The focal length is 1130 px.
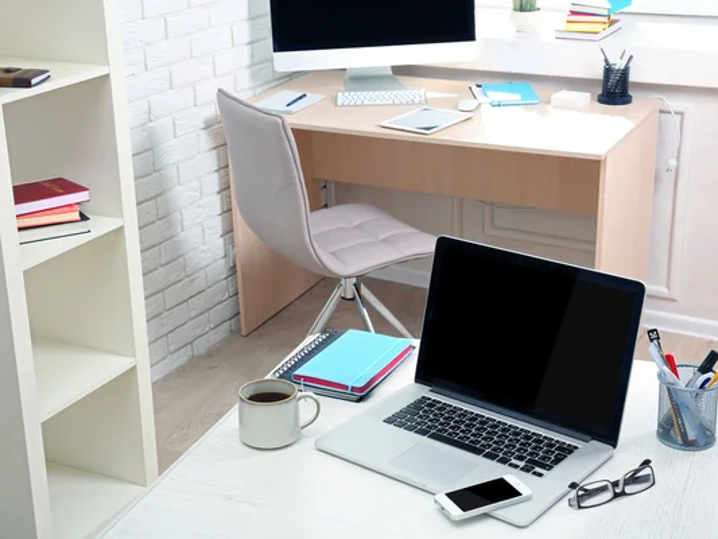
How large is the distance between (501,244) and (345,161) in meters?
0.60

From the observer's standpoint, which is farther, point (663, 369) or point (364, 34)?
point (364, 34)

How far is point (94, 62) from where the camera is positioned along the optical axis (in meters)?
2.27

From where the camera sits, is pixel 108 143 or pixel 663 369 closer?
pixel 663 369

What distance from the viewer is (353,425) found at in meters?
1.68

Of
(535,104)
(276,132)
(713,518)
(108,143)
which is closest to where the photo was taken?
(713,518)

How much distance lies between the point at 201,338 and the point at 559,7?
1639mm

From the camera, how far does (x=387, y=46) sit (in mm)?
3474

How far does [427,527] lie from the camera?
1.44 meters

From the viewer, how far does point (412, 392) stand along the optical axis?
1776 mm

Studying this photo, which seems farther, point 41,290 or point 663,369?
point 41,290

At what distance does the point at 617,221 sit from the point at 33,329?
1580 mm

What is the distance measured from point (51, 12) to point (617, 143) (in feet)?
4.87

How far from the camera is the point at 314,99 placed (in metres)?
3.44

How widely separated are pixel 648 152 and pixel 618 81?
0.23 meters

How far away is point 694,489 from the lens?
58.8 inches

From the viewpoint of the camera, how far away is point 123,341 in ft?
8.19

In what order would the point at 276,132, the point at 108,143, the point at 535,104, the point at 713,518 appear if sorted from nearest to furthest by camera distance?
the point at 713,518 → the point at 108,143 → the point at 276,132 → the point at 535,104

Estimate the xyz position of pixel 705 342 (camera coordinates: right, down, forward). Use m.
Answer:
(1.09, 0.23, 3.53)

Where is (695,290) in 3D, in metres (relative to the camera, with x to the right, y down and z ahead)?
(1.06, 0.07, 3.53)

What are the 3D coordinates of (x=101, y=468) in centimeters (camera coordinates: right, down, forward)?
(-60, 47, 265)

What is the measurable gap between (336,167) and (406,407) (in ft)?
7.14

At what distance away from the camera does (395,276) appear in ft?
13.2
